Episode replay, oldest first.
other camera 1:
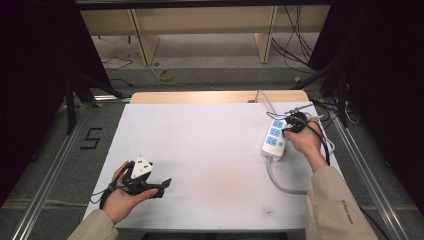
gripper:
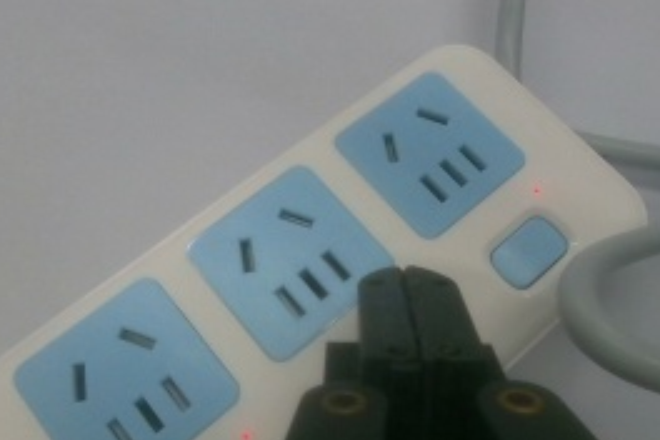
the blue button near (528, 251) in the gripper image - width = 11 mm.
